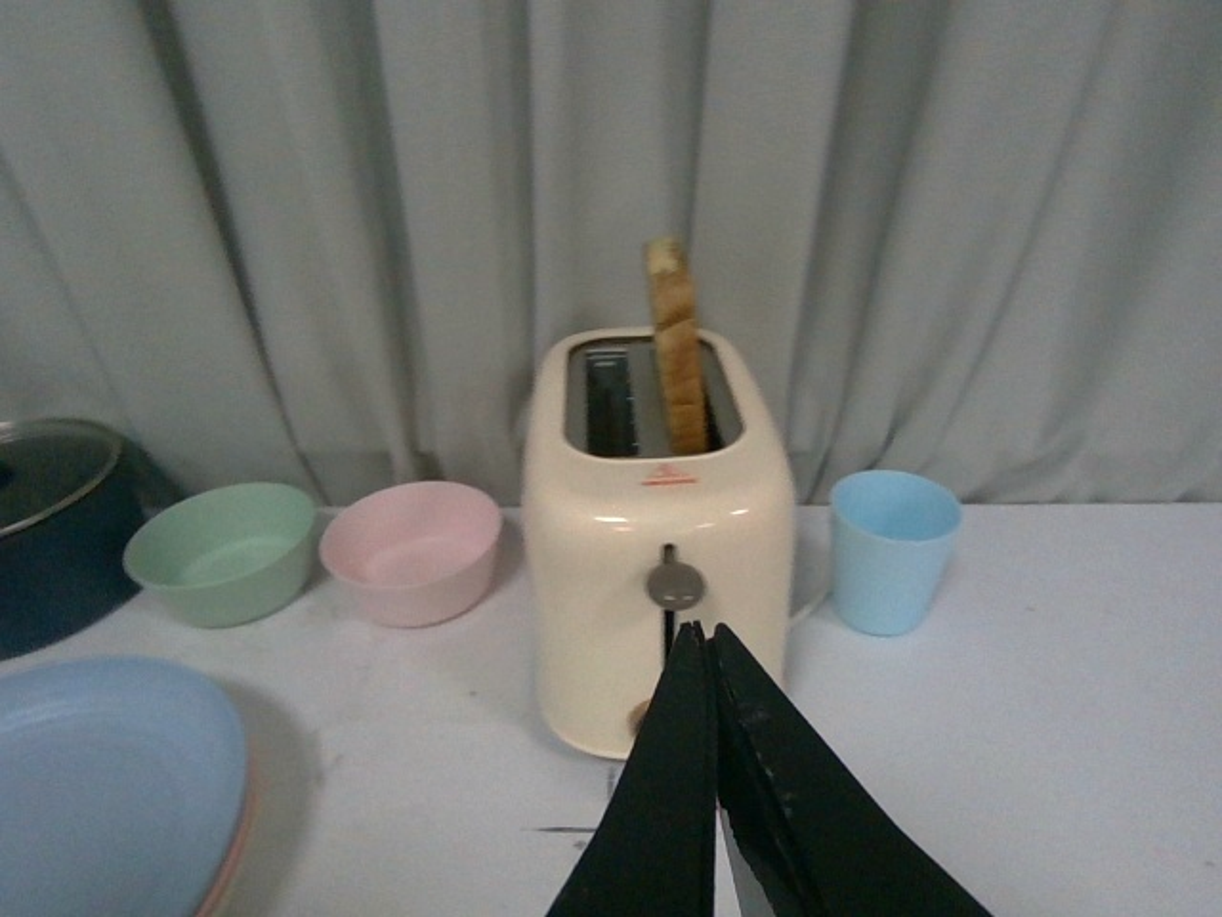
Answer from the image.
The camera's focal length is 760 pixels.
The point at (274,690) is zero centimetres above the table.
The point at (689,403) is seventeen centimetres above the table.
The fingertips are twenty-seven centimetres off the table.
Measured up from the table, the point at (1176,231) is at twenty-two centimetres.
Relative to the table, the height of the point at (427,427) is eight centimetres.
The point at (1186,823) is zero centimetres above the table.
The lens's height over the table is thirty-five centimetres.
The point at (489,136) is twenty-eight centimetres above the table.
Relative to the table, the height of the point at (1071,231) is twenty-two centimetres.
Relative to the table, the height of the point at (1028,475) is three centimetres.
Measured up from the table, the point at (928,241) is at twenty-two centimetres.
